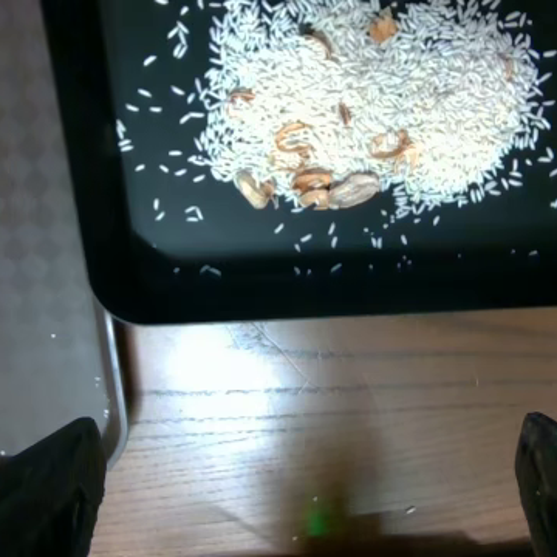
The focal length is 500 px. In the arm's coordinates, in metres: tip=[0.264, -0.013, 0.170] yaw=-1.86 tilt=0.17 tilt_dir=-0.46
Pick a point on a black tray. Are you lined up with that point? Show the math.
Black tray: at (512, 254)
Going straight down, the gripper lands at: (292, 254)
Gap right in the picture ≈ 0.120 m
Gap up in the picture ≈ -0.001 m
Picture right, in the arm's axes = (cos(yaw), sin(yaw)) = (cos(-1.86), sin(-1.86)) = (-0.285, -0.958)
Picture up, in the arm's axes = (-sin(yaw), cos(yaw)) = (0.958, -0.285)
Move = gap right · picture right + gap up · picture up = 0.120 · (-0.285, -0.958) + (-0.001) · (0.958, -0.285) = (-0.035, -0.115) m
New position = tip + move = (0.264, -0.013) + (-0.035, -0.115) = (0.229, -0.128) m
Length of the move = √((-0.035)² + (-0.115)²) = 0.120 m
Lined up (within 0.02 m)? 0.120 ≥ 0.02, so no
